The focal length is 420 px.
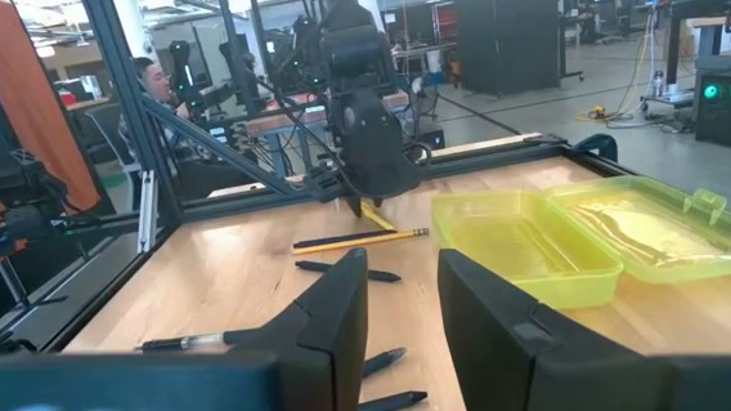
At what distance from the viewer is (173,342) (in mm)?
407

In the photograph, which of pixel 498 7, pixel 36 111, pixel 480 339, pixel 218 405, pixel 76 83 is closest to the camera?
pixel 218 405

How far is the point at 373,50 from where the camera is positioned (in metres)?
0.48

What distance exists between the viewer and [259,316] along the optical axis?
435mm

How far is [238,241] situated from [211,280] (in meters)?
0.11

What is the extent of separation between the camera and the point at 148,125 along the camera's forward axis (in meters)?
0.69

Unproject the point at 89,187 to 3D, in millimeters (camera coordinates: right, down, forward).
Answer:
(-1877, -123, 2792)

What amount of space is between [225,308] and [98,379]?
45.7cm

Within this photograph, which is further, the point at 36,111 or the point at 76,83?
the point at 76,83

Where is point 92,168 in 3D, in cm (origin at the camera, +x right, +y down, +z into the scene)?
(-190.5, -26.1, 286.0)

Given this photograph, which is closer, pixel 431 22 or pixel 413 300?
pixel 413 300

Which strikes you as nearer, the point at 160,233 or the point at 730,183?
the point at 160,233

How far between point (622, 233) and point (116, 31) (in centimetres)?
77.6

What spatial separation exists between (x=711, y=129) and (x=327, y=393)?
4.06 m

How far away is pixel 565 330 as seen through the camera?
0.06 metres

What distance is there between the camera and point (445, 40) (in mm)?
5030

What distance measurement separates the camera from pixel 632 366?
0.04 m

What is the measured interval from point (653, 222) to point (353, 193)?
364 mm

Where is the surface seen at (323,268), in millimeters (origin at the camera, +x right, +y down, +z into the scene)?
(-50, 76, 499)

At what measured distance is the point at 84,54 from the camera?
3386mm

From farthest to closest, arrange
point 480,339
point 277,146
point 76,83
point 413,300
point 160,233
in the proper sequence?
point 76,83, point 277,146, point 160,233, point 413,300, point 480,339

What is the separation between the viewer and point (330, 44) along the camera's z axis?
0.48m

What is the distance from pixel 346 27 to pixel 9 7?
292.3 cm
